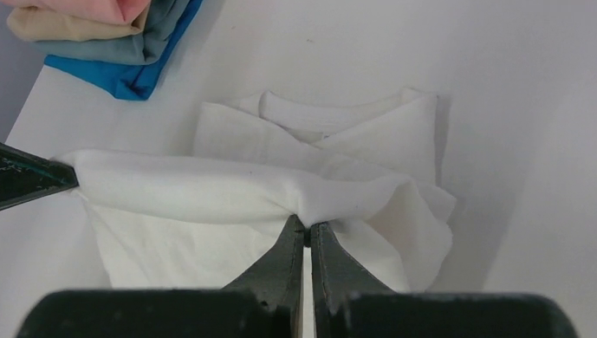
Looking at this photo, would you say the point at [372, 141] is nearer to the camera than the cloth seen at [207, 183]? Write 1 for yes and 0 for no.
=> 0
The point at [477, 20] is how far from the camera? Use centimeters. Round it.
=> About 31 centimeters.
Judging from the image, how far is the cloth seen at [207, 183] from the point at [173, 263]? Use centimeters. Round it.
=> Somewhere around 12 centimeters.
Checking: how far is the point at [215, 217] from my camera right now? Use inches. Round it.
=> The point at [215, 217] sits about 7 inches away.
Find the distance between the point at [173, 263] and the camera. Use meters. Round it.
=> Its depth is about 0.27 meters.
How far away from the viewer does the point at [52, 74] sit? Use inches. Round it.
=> Estimated at 23 inches.
